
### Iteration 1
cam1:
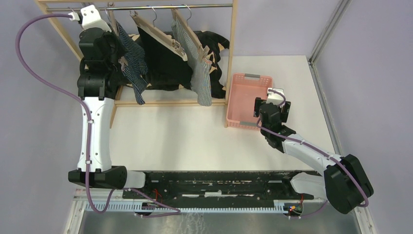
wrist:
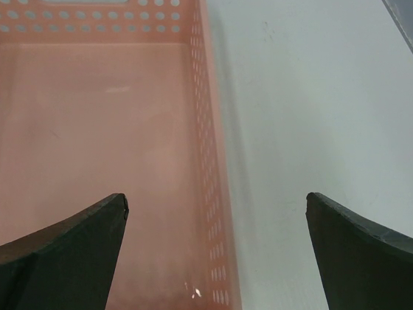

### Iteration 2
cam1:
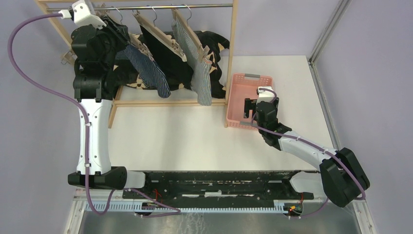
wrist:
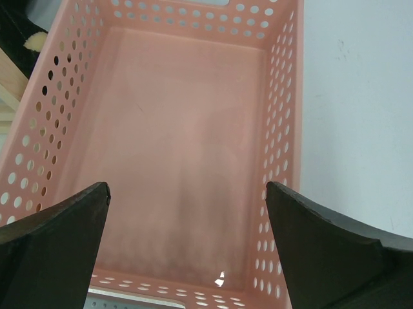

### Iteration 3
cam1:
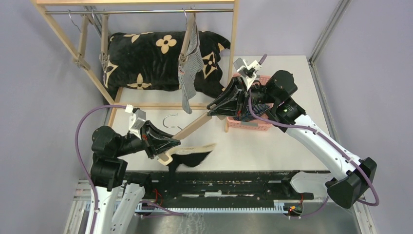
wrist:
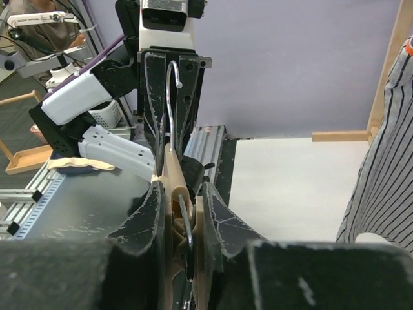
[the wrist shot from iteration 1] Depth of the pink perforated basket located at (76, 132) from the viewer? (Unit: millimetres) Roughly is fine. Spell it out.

Two hundred ninety-six millimetres

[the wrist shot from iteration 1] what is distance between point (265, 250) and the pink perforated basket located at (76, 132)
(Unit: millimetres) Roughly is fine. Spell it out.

One hundred ninety-nine millimetres

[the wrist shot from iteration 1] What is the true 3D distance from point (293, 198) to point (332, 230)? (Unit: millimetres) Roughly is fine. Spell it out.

One hundred eighty millimetres

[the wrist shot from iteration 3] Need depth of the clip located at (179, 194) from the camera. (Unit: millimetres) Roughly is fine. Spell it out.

One hundred thirty-two millimetres

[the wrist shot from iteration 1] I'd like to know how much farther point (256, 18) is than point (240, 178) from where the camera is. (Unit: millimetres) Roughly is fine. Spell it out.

Eighty-one millimetres

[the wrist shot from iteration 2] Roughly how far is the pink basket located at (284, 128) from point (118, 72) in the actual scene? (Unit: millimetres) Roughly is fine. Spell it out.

One hundred ninety-one millimetres

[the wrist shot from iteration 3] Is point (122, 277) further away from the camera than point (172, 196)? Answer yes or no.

No

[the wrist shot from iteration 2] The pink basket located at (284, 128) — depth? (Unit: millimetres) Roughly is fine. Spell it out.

Two hundred thirty-two millimetres

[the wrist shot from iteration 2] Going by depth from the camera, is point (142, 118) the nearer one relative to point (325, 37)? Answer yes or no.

Yes

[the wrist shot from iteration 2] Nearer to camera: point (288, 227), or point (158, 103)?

Point (288, 227)

